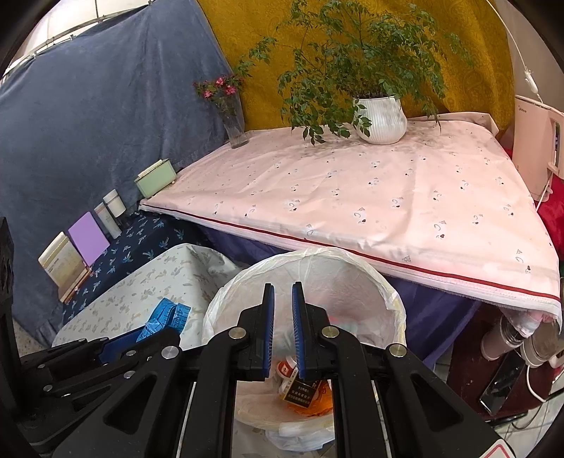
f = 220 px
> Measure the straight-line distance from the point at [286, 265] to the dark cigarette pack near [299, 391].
about 208mm
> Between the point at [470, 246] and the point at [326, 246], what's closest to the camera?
the point at [470, 246]
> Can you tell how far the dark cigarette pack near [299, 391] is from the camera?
about 284mm
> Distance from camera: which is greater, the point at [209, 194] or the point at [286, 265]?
the point at [209, 194]
